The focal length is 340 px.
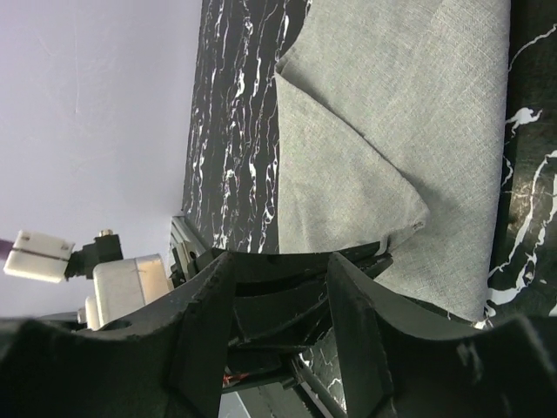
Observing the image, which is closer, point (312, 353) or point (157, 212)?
point (312, 353)

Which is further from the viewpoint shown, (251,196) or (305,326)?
(251,196)

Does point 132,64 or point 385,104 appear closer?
point 385,104

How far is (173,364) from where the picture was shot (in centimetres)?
6.9

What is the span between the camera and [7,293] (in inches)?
28.66

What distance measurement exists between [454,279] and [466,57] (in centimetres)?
14.9

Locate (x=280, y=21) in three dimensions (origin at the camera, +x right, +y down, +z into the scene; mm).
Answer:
(-2, -238, 422)

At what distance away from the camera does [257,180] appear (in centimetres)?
47.6

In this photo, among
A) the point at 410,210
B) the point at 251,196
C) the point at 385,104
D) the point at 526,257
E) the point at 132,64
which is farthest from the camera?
the point at 132,64

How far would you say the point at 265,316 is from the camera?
170 mm

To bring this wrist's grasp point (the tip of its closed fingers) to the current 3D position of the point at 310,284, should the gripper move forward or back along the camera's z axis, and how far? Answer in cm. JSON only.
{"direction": "forward", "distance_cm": 4.4}

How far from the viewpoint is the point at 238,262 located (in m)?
0.182

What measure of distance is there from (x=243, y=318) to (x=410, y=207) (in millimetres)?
155

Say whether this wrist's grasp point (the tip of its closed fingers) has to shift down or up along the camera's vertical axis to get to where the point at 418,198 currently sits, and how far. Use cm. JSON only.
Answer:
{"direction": "up", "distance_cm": 2.9}

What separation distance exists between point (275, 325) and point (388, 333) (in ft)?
0.372

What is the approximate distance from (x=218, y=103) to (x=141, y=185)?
311mm

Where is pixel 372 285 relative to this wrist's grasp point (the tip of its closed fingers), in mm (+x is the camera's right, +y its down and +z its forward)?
(29, 2, -48)

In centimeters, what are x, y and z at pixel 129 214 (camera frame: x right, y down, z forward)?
(-35.7, 0.4, 79.3)

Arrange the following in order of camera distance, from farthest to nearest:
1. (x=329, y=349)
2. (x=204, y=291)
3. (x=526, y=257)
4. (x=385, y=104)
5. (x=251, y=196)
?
1. (x=251, y=196)
2. (x=329, y=349)
3. (x=385, y=104)
4. (x=526, y=257)
5. (x=204, y=291)

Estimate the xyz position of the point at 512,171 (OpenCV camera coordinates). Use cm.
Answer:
(13.8, -2.5, 20.2)

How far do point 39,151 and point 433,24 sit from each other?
0.728 meters

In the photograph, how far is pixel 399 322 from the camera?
72 mm

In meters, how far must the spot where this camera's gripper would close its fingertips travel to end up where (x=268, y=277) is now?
0.039

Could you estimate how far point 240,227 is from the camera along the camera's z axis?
1.717ft

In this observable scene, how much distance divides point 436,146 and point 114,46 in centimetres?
67.0

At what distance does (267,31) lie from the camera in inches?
17.70

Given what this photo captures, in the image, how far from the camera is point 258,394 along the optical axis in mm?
469
